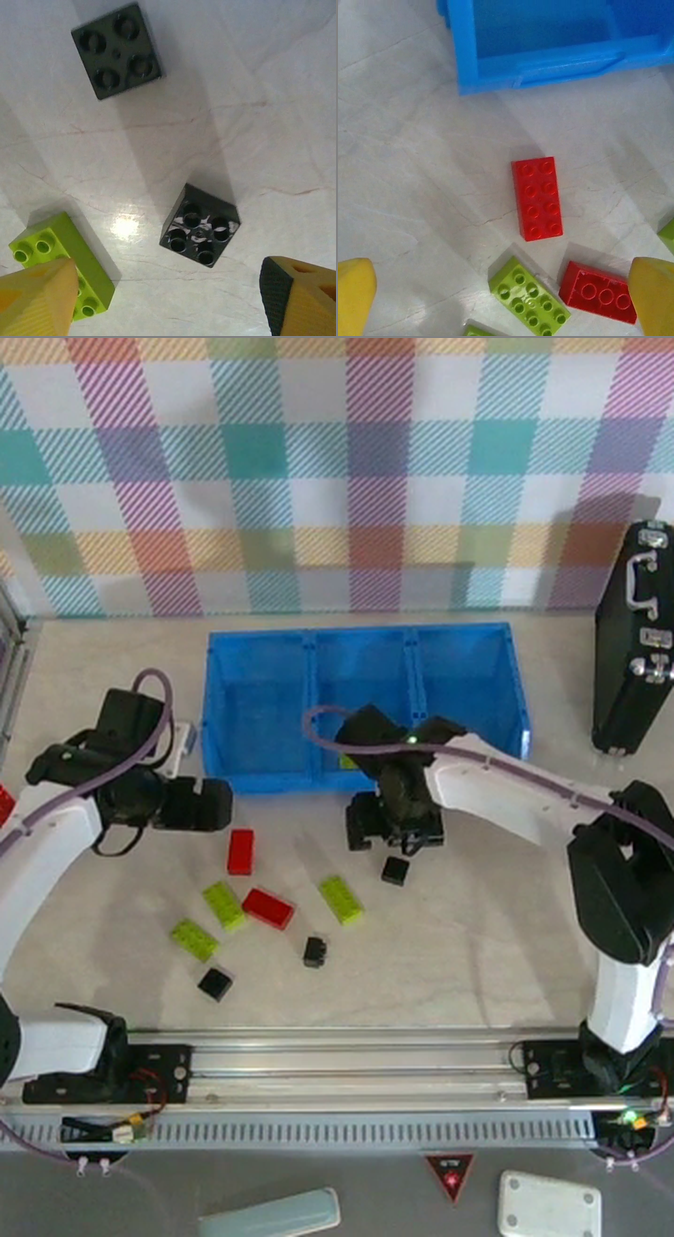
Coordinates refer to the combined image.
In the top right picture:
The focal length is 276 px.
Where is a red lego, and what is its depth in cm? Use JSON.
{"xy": [538, 198], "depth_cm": 21.3}
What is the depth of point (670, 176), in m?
0.252
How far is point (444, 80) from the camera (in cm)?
22.0
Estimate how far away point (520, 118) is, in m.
0.230
